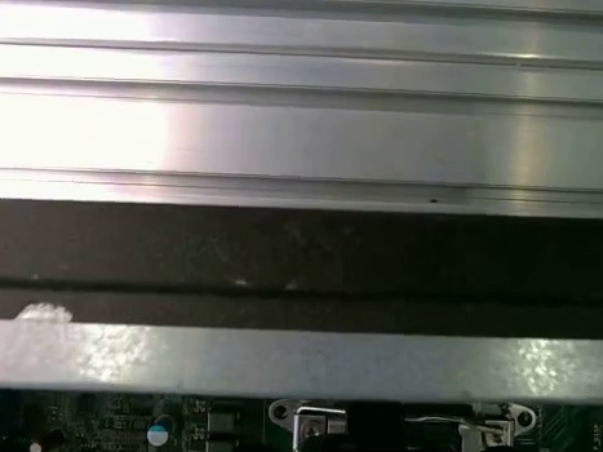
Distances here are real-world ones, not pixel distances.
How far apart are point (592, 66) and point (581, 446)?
16.0cm

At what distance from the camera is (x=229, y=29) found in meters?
0.23

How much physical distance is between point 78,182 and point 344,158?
0.388 feet

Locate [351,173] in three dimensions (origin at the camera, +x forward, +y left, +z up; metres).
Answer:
(0.231, -0.023, 0.024)

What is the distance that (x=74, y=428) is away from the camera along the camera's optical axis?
0.20m

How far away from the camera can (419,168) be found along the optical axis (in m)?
0.23

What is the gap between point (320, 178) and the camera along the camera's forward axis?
0.23 metres

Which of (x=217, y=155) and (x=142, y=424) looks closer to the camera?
(x=142, y=424)

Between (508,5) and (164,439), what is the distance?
0.23m

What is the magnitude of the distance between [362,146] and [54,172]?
0.447ft

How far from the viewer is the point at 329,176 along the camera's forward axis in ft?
0.76

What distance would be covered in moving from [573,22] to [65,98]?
0.23 m

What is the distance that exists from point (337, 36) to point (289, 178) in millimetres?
66

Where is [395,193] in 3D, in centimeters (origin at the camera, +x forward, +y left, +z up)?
(23.2, -4.3, 1.5)

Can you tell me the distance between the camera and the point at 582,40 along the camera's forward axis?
8.42 inches

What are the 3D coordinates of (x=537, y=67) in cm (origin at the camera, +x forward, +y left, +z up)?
(21.7, -10.5, 7.0)

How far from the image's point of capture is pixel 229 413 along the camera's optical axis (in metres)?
0.20

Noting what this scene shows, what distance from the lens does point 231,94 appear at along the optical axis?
0.749ft

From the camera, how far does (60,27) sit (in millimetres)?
229

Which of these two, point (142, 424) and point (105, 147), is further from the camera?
point (105, 147)

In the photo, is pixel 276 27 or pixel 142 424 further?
pixel 276 27
